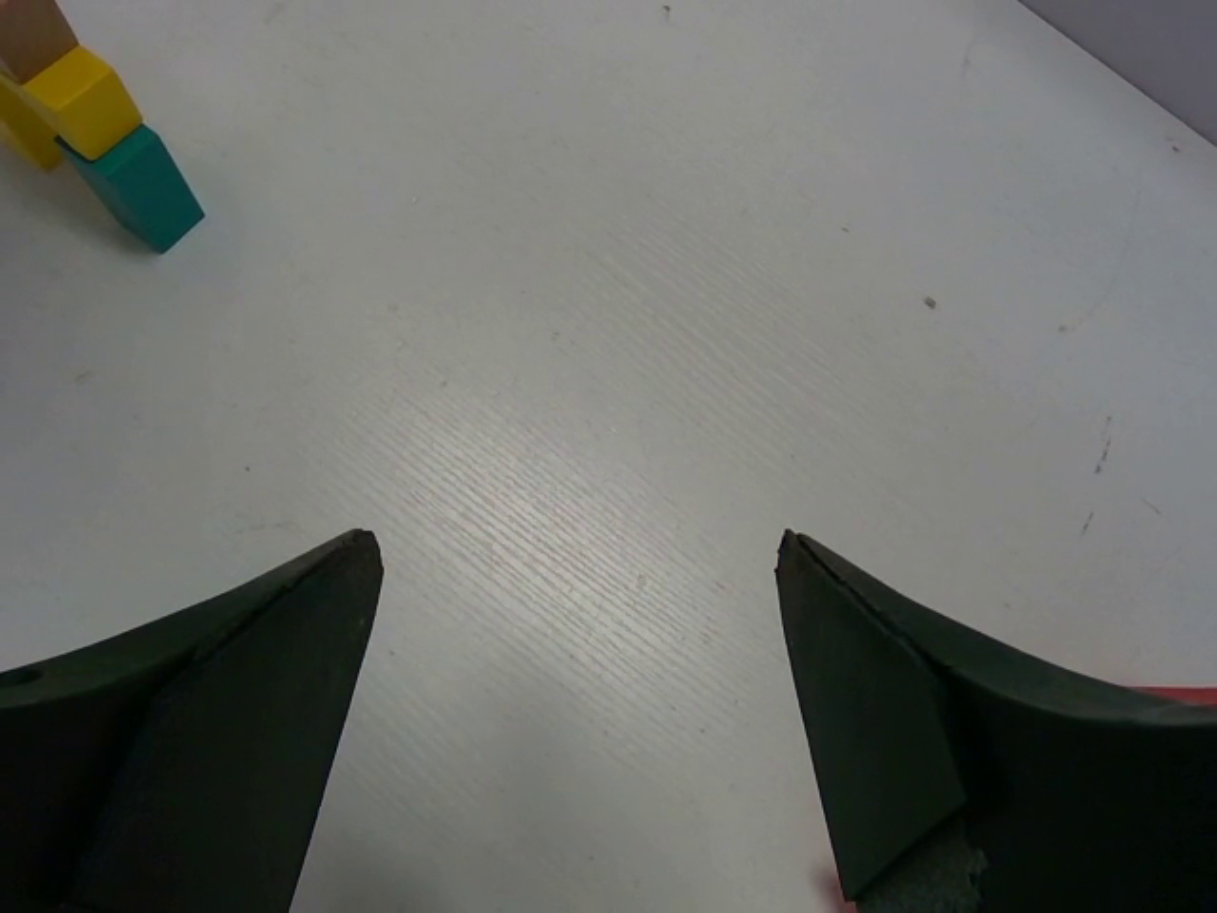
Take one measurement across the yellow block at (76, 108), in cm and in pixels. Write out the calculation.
True size ~ 2.8 cm
Edge pixels: (53, 128), (117, 74)
Size in pixels = sqrt((117 - 53)**2 + (128 - 74)**2) = 84 px
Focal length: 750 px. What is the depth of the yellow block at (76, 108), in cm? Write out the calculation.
Depth = focal length * true size / size in pixels = 750 * 2.8 / 84 = 25.0 cm
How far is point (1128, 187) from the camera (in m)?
0.412
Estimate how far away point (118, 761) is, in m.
0.072
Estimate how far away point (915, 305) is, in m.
0.365
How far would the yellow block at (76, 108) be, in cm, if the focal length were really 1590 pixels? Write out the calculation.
Depth = focal length * true size / size in pixels = 1590 * 2.8 / 84 = 53.0 cm
